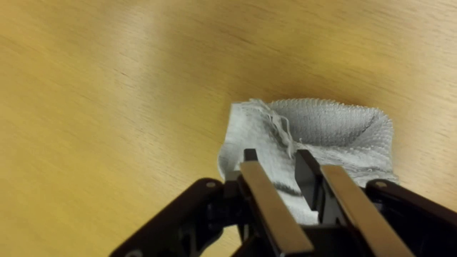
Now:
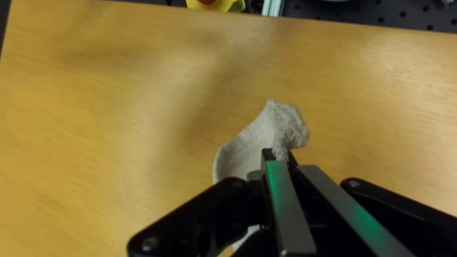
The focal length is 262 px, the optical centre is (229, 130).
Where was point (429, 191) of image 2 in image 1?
[372, 20]
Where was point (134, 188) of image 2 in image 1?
[87, 27]
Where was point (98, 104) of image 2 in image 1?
out of view
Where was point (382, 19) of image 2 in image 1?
out of view
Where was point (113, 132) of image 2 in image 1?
out of view
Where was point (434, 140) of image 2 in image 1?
out of view
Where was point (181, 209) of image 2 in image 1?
on the gripper
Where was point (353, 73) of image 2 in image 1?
out of view
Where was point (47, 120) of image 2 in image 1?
out of view
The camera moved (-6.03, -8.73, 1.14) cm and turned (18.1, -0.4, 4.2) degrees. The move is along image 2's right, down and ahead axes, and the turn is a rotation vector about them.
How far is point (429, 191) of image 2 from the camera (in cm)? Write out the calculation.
Match in image 1: (372, 20)
Lens distortion: small
Without the rotation = (372, 20) rotated by (-18.1, 0.4, -4.2) degrees = (358, 99)
Disparity in y = 99 − 191 = -92 px
Pixels from centre = 99 − 130 = -31 px
Depth = (focal length × move down − pixels from centre × move ahead) ÷ disparity = (262 × (-8.73) − (-31) × 1.14) ÷ (-92) = (-2287.26 − (-35.34)) ÷ (-92) = -2251.92 ÷ (-92) = 24.5 cm
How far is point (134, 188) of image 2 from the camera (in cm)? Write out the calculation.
Match in image 1: (87, 27)
Lens distortion: small
Without the rotation = (87, 27) rotated by (-18.1, 0.4, -4.2) degrees = (94, 124)
Disparity in y = 124 − 188 = -64 px
Pixels from centre = 124 − 130 = -6 px
Depth = (focal length × move down − pixels from centre × move ahead) ÷ disparity = (262 × (-8.73) − (-6) × 1.14) ÷ (-64) = (-2287.26 − (-6.84)) ÷ (-64) = -2280.42 ÷ (-64) = 35.6 cm
